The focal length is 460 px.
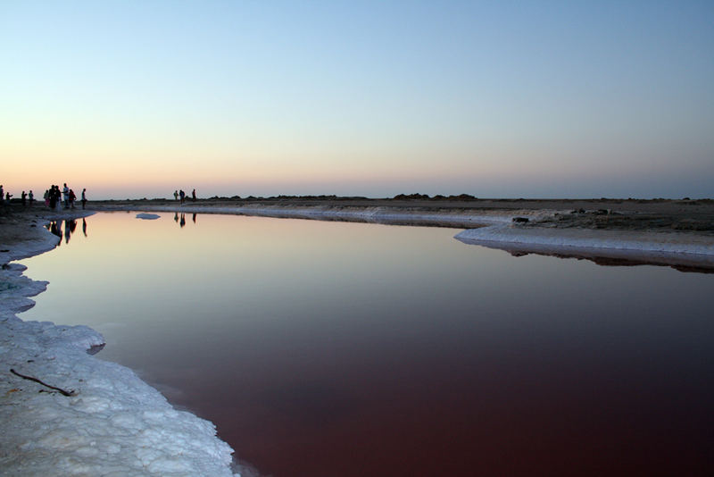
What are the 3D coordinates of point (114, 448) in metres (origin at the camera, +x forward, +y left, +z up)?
(4.68, 2.46, -2.13)

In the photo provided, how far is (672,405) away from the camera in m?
6.53

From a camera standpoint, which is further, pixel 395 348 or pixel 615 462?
pixel 395 348

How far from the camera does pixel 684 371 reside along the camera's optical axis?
25.6 feet

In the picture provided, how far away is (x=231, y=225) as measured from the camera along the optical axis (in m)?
44.7

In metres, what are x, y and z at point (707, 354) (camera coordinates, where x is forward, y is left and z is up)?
(8.65, -6.57, -2.17)

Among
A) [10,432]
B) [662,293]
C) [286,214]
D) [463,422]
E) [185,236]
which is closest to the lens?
[10,432]

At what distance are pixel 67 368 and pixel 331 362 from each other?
3.97 metres

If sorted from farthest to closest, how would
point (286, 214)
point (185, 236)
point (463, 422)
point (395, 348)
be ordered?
point (286, 214) > point (185, 236) > point (395, 348) > point (463, 422)

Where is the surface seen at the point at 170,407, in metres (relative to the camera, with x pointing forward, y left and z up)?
(6.01, 2.43, -2.21)

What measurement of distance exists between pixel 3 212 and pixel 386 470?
124 feet

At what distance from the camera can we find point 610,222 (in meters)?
29.0

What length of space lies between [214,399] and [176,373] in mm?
1245

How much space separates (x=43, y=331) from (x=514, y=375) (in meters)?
8.40

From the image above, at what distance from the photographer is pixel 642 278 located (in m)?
16.6

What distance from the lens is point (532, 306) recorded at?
12.3 m

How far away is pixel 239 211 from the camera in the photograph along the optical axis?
256 ft

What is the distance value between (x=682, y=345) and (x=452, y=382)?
5.38 meters

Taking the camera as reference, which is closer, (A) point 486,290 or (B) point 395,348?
(B) point 395,348

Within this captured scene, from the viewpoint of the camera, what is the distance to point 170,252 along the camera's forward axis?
77.0 feet

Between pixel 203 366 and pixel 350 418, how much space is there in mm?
2949

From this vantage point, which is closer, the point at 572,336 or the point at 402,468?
the point at 402,468

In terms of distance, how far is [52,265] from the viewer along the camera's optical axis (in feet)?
60.5
